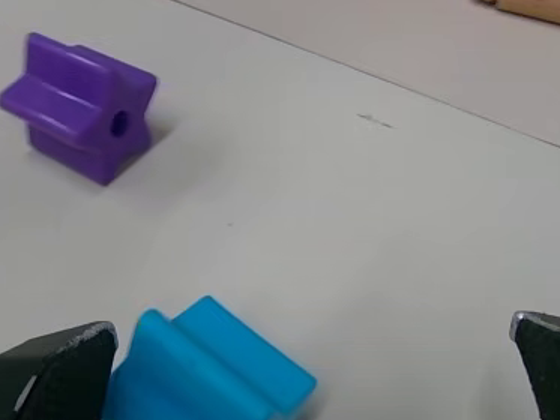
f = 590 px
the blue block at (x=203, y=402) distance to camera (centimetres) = 10
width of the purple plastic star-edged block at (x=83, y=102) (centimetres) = 4
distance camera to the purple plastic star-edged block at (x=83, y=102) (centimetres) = 15
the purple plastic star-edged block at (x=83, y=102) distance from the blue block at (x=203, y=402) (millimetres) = 93
